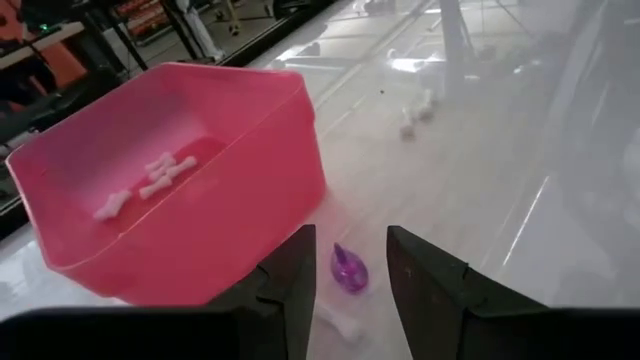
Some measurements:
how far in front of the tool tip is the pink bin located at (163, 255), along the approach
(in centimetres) 0.7
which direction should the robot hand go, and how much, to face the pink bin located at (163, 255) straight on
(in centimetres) 7.0 left / 1.1 down
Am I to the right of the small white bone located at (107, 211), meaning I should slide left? yep
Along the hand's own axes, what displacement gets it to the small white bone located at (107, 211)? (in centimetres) 16.9 left / 4.5 down / 11.8 forward
